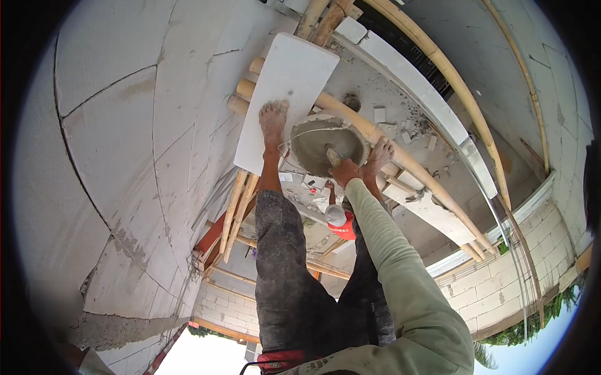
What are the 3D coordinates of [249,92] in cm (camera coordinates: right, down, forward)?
(-24.0, -40.0, 70.9)

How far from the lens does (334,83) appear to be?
2.23 meters

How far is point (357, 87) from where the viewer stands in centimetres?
217.2

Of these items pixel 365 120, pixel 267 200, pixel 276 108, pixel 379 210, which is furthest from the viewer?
pixel 365 120

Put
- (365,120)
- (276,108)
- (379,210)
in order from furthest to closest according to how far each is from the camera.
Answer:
1. (365,120)
2. (276,108)
3. (379,210)

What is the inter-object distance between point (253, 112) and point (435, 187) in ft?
2.92

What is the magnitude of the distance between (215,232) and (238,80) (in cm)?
141.6

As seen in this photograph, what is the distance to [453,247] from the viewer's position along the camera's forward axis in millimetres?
2033

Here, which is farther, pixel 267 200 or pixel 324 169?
pixel 324 169

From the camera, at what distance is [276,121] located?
0.60 m

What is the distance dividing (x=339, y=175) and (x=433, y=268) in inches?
73.89

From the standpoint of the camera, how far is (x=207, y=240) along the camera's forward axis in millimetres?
1508

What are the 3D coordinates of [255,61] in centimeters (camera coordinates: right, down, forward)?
(-18.4, -45.6, 56.6)

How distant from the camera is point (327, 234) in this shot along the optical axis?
14.155 feet

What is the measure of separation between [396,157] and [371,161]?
11.7cm

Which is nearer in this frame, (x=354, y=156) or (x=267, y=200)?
(x=267, y=200)

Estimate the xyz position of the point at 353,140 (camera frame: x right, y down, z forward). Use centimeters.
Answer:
(16.5, -16.7, 64.5)

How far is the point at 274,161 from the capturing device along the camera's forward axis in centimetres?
62.3

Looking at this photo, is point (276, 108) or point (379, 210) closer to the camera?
point (379, 210)

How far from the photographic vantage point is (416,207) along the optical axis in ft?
2.99

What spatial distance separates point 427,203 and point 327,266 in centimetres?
145.5

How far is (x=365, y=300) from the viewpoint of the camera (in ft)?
1.34

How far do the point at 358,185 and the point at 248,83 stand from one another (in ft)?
2.00
